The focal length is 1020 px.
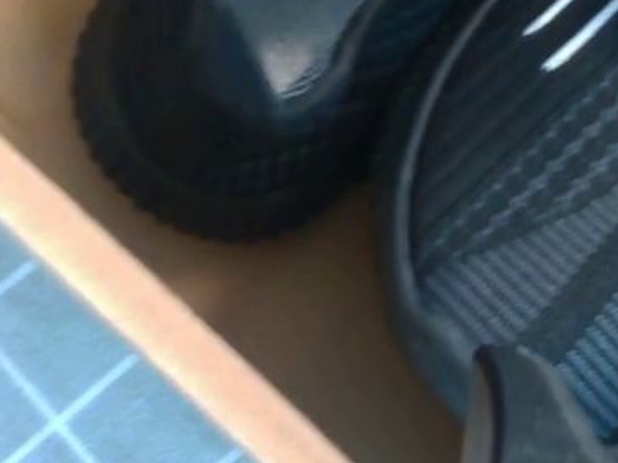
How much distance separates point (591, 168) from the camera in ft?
0.705

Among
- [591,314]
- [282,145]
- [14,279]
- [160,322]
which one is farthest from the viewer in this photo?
[14,279]

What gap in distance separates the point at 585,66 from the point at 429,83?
0.109 ft

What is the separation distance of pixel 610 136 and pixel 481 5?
0.143ft

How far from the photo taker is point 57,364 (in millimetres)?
291

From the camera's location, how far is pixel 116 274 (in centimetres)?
17.1

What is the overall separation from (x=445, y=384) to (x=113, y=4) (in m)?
0.137

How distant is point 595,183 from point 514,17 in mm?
42

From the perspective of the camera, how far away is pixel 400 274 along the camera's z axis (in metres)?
0.210

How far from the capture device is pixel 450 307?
207 millimetres

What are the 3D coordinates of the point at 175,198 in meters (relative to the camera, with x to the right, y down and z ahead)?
(-0.035, -0.009, 0.267)

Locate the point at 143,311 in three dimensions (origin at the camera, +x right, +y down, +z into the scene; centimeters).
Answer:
(-2.8, 1.3, 17.0)

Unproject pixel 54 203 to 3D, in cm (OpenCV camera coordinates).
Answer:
(-4.3, -0.5, 17.2)

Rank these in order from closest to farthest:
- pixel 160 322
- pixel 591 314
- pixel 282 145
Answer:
pixel 160 322 < pixel 591 314 < pixel 282 145

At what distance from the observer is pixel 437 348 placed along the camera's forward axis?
0.205 meters

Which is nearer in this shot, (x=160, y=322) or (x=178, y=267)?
(x=160, y=322)

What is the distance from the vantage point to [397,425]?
0.969ft

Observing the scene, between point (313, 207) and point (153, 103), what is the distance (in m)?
0.059

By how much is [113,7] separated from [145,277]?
4.66 inches

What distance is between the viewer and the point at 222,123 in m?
0.227

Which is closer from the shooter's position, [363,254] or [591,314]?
[591,314]

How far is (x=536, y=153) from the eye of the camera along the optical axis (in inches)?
8.46
